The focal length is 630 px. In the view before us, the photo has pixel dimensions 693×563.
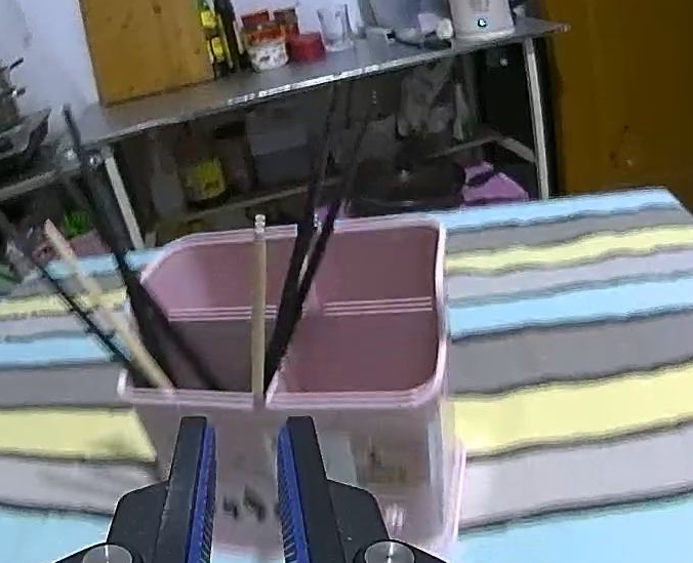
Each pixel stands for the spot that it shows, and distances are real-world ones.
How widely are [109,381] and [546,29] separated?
1.286 m

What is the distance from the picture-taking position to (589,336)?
0.408 meters

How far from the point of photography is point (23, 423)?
0.432 meters

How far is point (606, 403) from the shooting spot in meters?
0.353

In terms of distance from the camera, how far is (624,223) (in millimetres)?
555

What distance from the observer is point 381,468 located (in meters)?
0.260

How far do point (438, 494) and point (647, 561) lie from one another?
0.111m

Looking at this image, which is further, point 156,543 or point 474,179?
point 474,179

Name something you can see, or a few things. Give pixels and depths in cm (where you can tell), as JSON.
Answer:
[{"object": "wooden chopstick", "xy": [258, 310]}, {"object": "holder", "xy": [349, 330], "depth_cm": 28.0}]

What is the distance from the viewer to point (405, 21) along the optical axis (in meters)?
1.530

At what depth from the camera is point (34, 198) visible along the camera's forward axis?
129.3 cm

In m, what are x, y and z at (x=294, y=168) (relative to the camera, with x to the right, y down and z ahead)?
(-0.137, -0.305, 1.694)

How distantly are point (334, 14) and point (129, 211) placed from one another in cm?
73.4

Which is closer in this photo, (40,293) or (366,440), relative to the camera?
(366,440)

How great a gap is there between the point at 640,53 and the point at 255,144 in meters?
1.115

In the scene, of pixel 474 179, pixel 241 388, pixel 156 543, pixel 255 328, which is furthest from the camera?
pixel 474 179

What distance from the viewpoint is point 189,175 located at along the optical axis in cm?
161.2

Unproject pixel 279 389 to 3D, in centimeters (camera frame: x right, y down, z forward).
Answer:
(-2.9, 4.8, 27.9)
